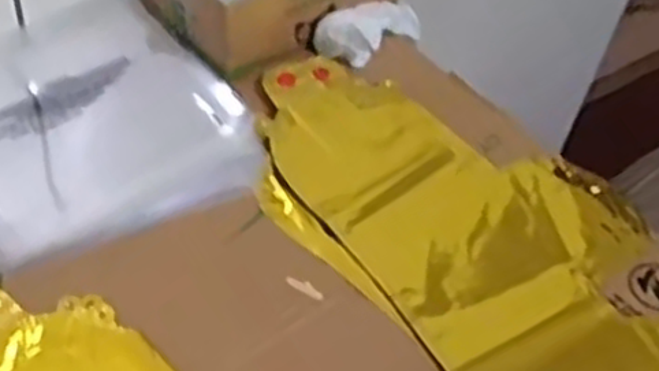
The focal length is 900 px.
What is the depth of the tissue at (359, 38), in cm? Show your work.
Endpoints: (313, 47), (419, 21)
Actual size ≈ 8.9 cm
Apparent size = sqrt((419 - 313)^2 + (47 - 21)^2) = 109 px
Distance from the camera = focal length * actual size / apparent size = 900 * 8.9 / 109 = 73.5 cm
